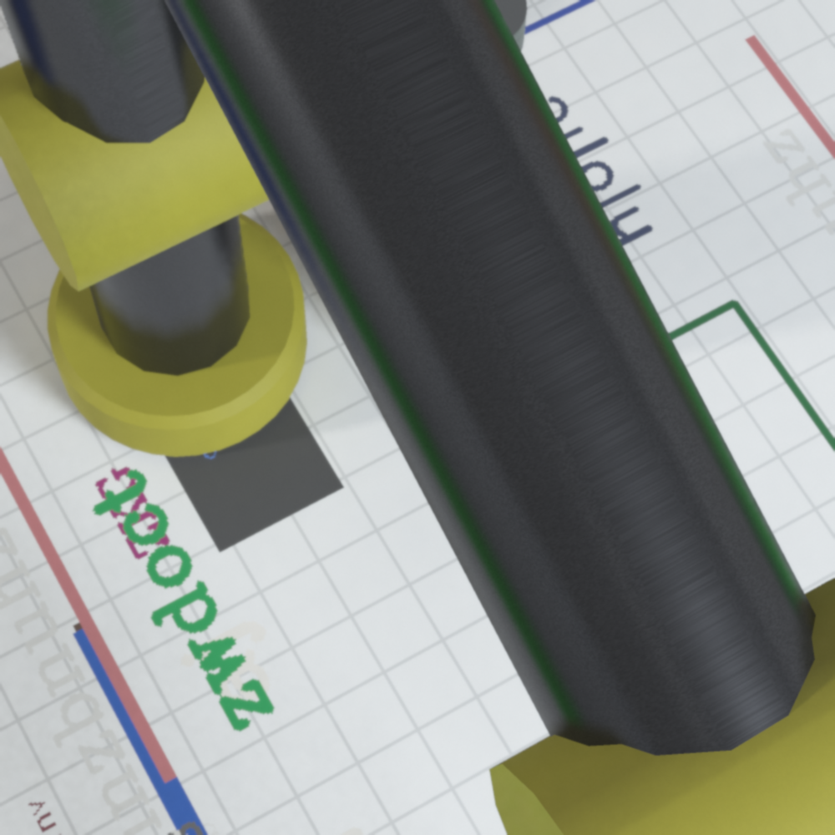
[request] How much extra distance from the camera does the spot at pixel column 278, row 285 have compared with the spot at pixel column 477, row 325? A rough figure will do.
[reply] 0.44 m
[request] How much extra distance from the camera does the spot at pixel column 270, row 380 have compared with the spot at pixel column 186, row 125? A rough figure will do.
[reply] 0.14 m
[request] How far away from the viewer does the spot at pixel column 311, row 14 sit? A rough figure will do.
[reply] 0.40 m
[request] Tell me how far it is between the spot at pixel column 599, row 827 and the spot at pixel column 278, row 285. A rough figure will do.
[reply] 0.47 m
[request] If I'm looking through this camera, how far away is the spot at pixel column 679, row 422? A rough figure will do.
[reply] 0.41 m
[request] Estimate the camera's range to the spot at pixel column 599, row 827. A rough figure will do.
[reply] 0.39 m
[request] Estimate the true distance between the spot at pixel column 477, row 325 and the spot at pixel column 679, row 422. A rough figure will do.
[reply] 0.04 m
